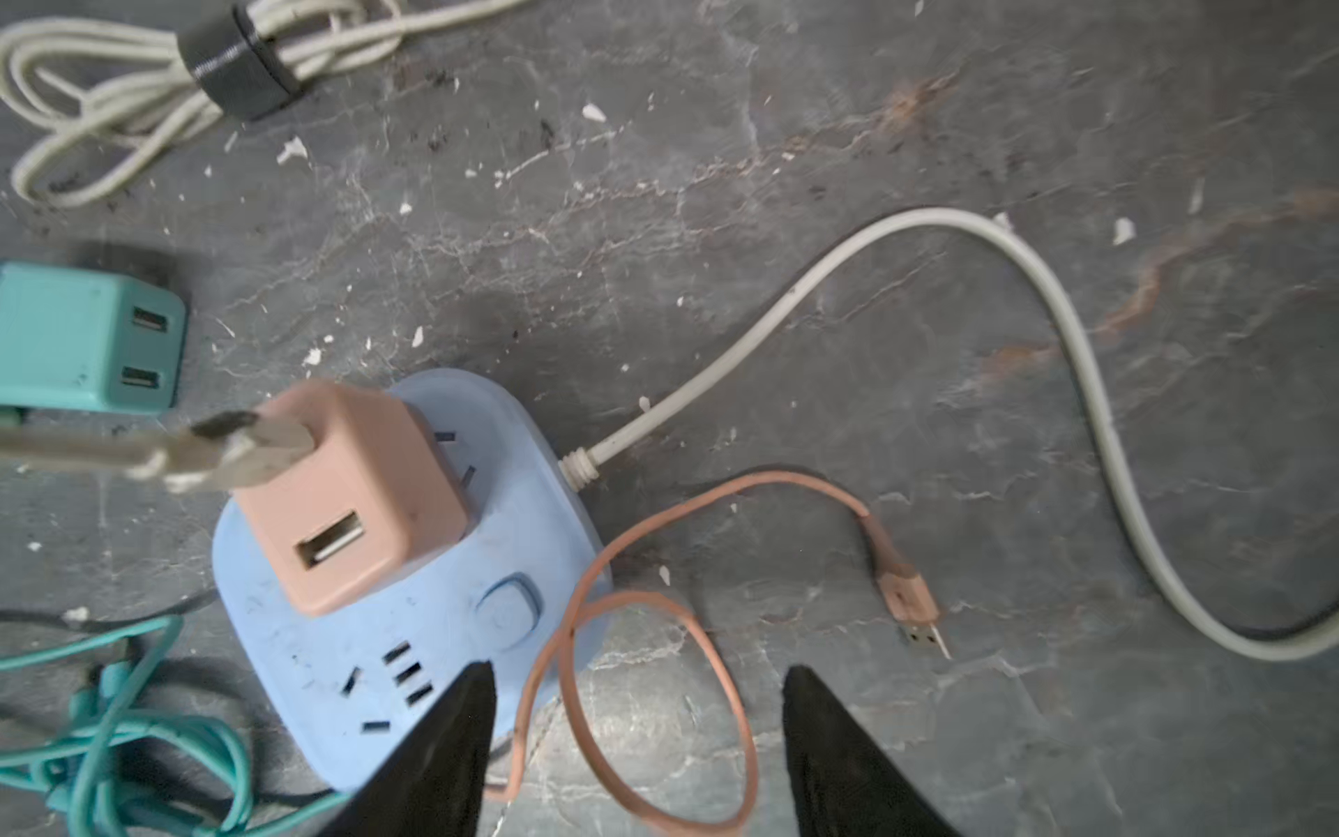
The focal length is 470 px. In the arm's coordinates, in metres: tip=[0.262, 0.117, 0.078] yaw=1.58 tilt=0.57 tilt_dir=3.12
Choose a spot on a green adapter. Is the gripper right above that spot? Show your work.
Green adapter: at (91, 329)
Going straight down, the gripper lands at: (643, 609)
Gap right in the image ≈ -0.167 m
Gap up in the image ≈ 0.079 m
Image right, in the arm's axes = (cos(yaw), sin(yaw)) = (cos(1.58), sin(1.58)) = (-0.009, 1.000)
Image up, in the arm's axes = (-sin(yaw), cos(yaw)) = (-1.000, -0.009)
Move = gap right * image right + gap up * image up = -0.167 * (-0.009, 1.000) + 0.079 * (-1.000, -0.009) = (-0.077, -0.168) m
Target = tip + move = (0.262, 0.117) + (-0.077, -0.168) = (0.185, -0.051) m
Length of the move = sqrt((-0.077)^2 + (-0.168)^2) = 0.185 m
Lined up (within 0.02 m)? 0.185 >= 0.02, so no
